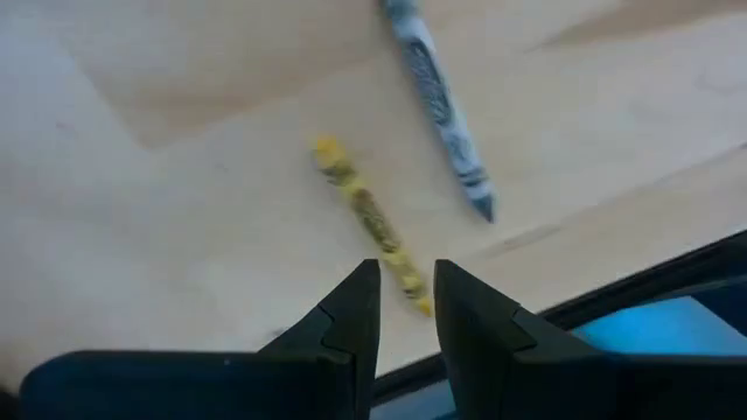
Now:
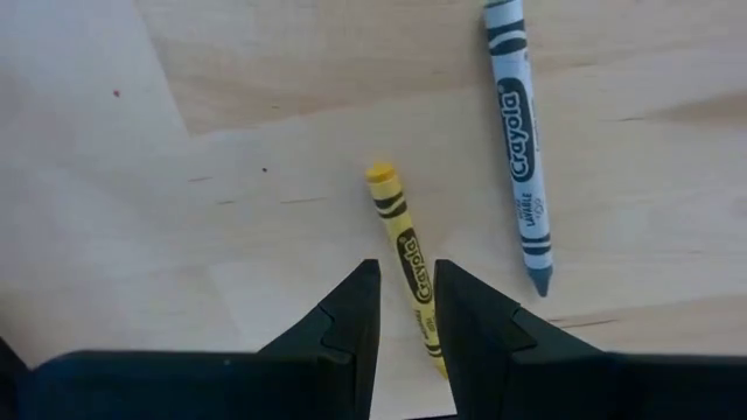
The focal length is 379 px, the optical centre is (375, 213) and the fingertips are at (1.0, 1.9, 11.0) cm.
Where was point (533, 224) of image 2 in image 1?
[465, 160]
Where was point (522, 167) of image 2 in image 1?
[441, 112]
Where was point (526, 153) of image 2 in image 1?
[440, 98]
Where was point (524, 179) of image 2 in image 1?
[445, 121]
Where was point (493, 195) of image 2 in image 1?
[425, 143]
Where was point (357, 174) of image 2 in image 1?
[303, 151]
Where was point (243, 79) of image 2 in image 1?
[181, 91]
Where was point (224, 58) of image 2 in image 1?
[159, 76]
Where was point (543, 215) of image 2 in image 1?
[472, 151]
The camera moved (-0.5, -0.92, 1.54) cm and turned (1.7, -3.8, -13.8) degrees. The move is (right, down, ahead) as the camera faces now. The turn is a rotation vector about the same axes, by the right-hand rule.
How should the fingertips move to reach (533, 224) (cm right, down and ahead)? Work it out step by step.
Match in image 1: (465, 160)
Lens distortion: small
With the camera's turn undone = (465, 160) rotated by (-1.7, 3.8, 13.8) degrees = (500, 197)
Shift in x = 500 - 533 = -33 px
Pixels from centre = 500 - 375 = 125 px
Depth = (focal length · move right - pixels from centre · move ahead) / shift = (379 · (-0.5) - 125 · 1.54) / (-33) = (-189.5 - 192.5) / (-33) = -382 / (-33) = 11.6 cm
Right of the camera = (x - centre x) · depth / focal length = (533 - 375) · 11.6 / 379 = 4.8 cm
Down from the camera = (y - centre y) · depth / focal length = (224 - 213) · 11.6 / 379 = 0.3 cm
Offset = (right, down, depth) - fingertips = (4.8, 0.3, 11.6) - (1.0, 1.9, 11.0) = (3.8, -1.6, 0.6) cm
Would the fingertips close on that exact spot? maybe
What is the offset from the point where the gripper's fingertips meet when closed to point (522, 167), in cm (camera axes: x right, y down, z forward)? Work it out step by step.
Match in image 1: (441, 112)
Lens distortion: small
With the camera's turn undone = (441, 112) rotated by (-1.7, 3.8, 13.8) degrees = (488, 144)
Shift in x = 488 - 522 = -34 px
Pixels from centre = 488 - 375 = 113 px
Depth = (focal length · move right - pixels from centre · move ahead) / shift = (379 · (-0.5) - 113 · 1.54) / (-34) = (-189.5 - 174.02) / (-34) = -363.52 / (-34) = 10.7 cm
Right of the camera = (x - centre x) · depth / focal length = (522 - 375) · 10.7 / 379 = 4.2 cm
Down from the camera = (y - centre y) · depth / focal length = (167 - 213) · 10.7 / 379 = -1.3 cm
Offset = (right, down, depth) - fingertips = (4.2, -1.3, 10.7) - (1.0, 1.9, 11.0) = (3.2, -3.2, -0.3) cm
Would the fingertips close on that exact spot? no
